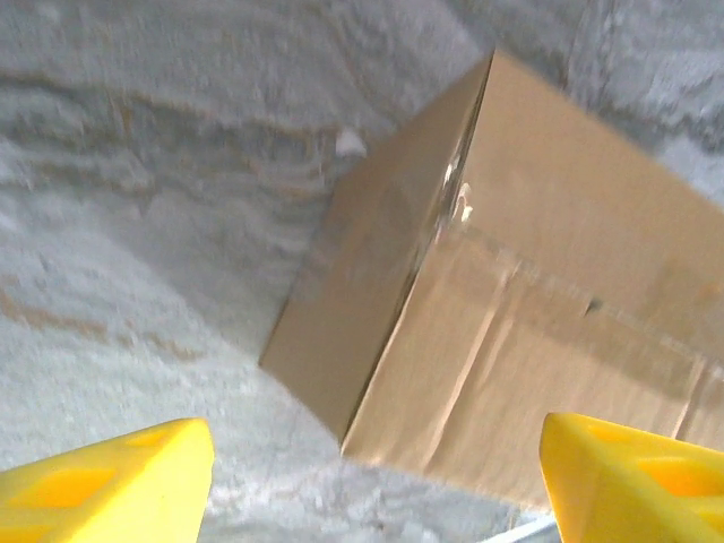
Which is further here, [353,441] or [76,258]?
[76,258]

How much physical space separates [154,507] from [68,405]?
0.209 metres

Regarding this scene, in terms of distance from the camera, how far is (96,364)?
240 millimetres

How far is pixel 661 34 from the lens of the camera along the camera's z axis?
40.8 cm

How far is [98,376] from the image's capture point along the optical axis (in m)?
0.240

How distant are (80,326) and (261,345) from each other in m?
0.098

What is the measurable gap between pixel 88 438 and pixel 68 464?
0.668ft

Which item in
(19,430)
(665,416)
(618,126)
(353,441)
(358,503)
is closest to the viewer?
(353,441)

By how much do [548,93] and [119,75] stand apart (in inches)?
9.18

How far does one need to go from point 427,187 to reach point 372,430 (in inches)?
2.81

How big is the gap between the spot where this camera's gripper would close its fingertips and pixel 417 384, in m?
0.031

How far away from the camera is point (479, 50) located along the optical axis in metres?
0.336

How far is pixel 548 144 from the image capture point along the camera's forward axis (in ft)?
0.451

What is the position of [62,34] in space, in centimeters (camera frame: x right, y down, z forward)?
(-16.7, -13.0, 24.1)

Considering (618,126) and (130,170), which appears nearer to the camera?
(130,170)

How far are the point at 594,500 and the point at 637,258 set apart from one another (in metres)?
0.102

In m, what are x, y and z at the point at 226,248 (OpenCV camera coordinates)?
(-0.084, -0.014, 0.266)

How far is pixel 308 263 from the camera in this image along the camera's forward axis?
0.278 meters

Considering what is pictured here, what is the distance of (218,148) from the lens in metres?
0.267

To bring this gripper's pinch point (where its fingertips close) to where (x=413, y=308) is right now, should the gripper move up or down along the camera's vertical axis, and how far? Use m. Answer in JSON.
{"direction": "up", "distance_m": 0.025}

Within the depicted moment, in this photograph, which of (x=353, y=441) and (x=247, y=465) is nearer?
(x=353, y=441)

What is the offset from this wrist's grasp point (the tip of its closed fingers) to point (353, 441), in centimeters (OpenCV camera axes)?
(-0.5, 0.9, 2.2)

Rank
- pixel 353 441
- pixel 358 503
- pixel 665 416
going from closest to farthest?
1. pixel 353 441
2. pixel 665 416
3. pixel 358 503

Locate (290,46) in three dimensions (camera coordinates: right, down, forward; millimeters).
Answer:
(-50, -146, 285)

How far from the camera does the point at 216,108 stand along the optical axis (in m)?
0.268

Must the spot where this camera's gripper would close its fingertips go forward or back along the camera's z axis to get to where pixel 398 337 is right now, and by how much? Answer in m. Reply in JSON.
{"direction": "forward", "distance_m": 0.026}

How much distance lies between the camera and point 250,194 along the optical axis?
0.272 metres
